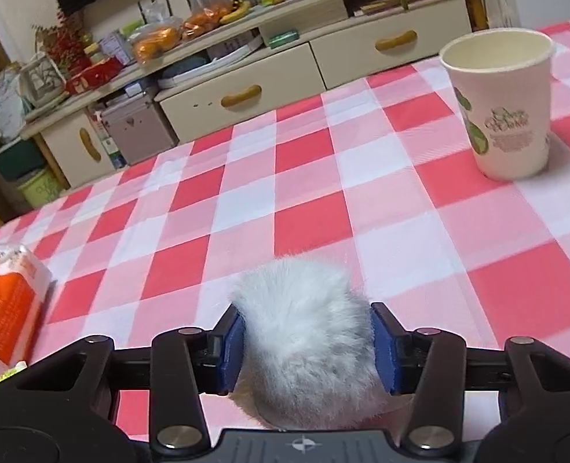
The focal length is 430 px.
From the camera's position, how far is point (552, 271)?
0.175 metres

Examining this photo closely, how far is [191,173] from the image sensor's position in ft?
1.362

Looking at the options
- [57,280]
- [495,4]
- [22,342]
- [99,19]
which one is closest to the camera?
[22,342]

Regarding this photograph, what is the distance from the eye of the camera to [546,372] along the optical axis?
0.072 metres

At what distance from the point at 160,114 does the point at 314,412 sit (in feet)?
4.486

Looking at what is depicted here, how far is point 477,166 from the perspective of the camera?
25.6 centimetres

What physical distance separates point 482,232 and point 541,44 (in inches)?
4.77

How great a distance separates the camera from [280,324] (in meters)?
0.118

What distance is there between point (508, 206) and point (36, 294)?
34.5 cm

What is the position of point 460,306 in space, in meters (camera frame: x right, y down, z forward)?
(0.080, 0.035, 0.185)

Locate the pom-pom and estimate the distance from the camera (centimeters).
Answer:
(308, 345), 11.3 centimeters

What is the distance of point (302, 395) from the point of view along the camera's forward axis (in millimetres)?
111

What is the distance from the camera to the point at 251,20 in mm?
1170

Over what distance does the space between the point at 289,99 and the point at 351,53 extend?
0.242m

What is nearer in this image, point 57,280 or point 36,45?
point 57,280

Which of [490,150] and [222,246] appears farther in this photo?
[222,246]

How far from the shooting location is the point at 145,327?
26.2cm

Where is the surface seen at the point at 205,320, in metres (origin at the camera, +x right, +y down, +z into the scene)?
(-0.046, 0.052, 0.245)
